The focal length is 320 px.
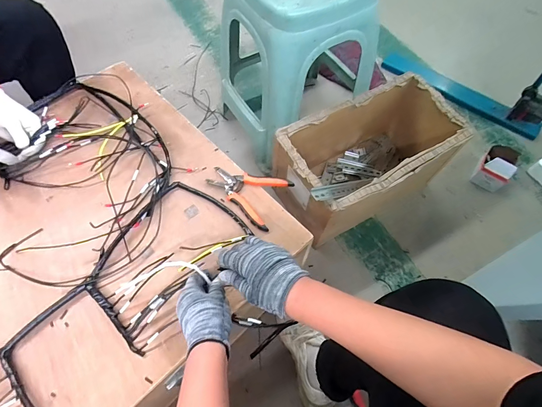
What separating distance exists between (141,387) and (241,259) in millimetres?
257

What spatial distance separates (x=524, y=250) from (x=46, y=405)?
132.6 cm

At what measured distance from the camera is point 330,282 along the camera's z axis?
0.847 meters

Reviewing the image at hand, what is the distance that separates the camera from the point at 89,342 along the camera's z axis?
0.500m

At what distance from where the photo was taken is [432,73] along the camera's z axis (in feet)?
4.076

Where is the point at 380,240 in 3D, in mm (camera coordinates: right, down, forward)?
(315, 107, 917)

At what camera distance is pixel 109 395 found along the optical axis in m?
0.466

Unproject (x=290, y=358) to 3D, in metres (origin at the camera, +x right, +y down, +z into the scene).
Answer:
(0.047, 0.370, 0.764)

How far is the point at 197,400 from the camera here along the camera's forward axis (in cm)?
32.7

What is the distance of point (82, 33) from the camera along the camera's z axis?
141.0cm

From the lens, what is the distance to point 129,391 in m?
0.470

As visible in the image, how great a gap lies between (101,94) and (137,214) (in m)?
0.332

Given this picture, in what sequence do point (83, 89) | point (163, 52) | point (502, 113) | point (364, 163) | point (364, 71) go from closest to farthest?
point (83, 89)
point (364, 71)
point (364, 163)
point (502, 113)
point (163, 52)

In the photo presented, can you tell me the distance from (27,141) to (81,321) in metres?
0.387

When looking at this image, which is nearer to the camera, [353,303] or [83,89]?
[353,303]

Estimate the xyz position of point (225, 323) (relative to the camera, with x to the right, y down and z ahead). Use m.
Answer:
(-0.057, 0.150, 0.402)

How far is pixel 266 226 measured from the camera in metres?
0.592

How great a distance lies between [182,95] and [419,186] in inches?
33.92

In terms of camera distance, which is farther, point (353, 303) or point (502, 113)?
point (502, 113)

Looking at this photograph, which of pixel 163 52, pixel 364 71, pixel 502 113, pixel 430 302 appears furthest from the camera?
pixel 163 52

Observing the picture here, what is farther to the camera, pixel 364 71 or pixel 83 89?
pixel 364 71

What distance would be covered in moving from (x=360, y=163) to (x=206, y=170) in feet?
1.777

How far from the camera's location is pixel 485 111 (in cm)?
116.7
